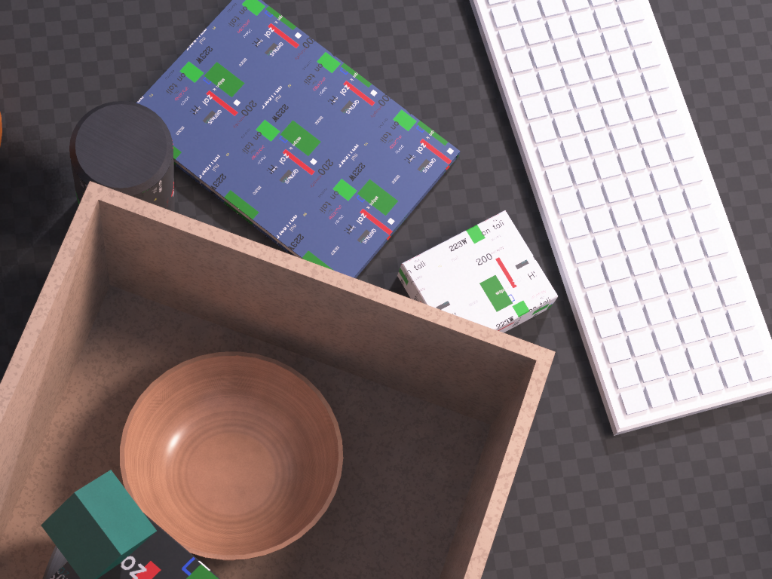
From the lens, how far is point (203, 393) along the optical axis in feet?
3.879

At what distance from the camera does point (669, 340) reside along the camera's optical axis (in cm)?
122.9

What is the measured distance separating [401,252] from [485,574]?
235 mm

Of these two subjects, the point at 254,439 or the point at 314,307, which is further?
the point at 254,439

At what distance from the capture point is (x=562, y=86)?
1.281m

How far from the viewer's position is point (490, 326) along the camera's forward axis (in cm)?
120.6

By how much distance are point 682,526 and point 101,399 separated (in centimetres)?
40.9

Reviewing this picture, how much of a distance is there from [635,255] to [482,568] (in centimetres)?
32.4

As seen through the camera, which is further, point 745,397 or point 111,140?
point 745,397

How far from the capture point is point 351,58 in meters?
1.289

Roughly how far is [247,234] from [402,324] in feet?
0.668

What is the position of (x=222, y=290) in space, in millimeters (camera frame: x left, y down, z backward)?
(106, 1, -1137)

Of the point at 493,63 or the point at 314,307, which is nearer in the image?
the point at 314,307

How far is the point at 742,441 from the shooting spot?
123.0cm

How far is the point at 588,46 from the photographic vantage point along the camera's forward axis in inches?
50.93

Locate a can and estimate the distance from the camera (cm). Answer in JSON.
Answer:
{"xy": [124, 153], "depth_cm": 111.6}

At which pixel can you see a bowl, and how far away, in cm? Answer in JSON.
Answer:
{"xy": [232, 454], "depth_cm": 117.8}

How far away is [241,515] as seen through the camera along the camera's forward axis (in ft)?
3.803

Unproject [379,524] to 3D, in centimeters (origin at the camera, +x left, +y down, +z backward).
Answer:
(0.4, 15.9, -118.1)
